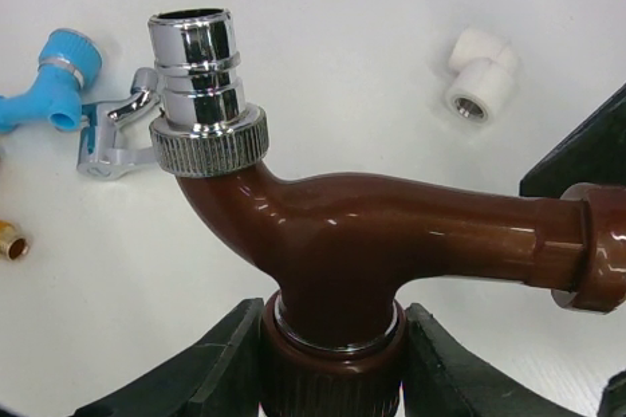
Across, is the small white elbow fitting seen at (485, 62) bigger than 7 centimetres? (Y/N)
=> N
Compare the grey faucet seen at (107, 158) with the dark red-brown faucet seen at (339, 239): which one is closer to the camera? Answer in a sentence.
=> Depth-wise, of the grey faucet seen at (107, 158) and the dark red-brown faucet seen at (339, 239), the nearer is the dark red-brown faucet.
